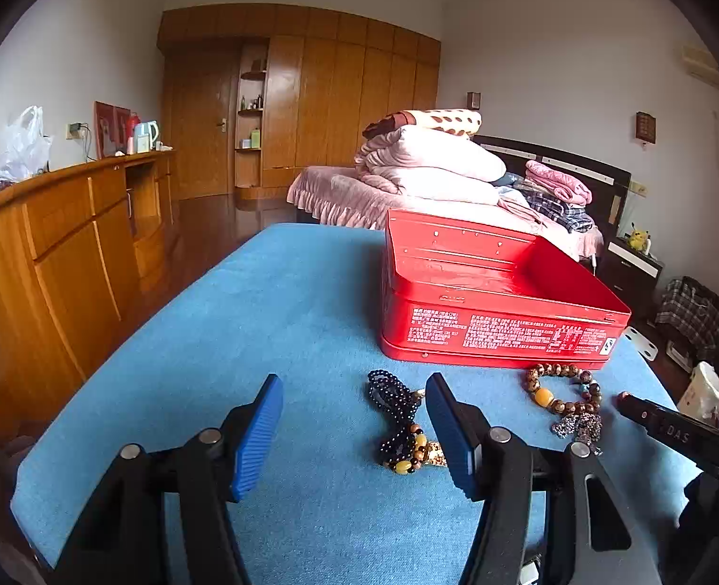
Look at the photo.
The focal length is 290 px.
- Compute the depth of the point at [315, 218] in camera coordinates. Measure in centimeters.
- 182.4 cm
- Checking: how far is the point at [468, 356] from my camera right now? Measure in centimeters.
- 21.2 cm
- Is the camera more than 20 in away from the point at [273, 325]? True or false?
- false
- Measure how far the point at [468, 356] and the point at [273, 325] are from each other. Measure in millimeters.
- 165 mm
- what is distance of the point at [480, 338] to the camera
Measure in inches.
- 8.0 in
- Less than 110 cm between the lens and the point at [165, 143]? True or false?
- false
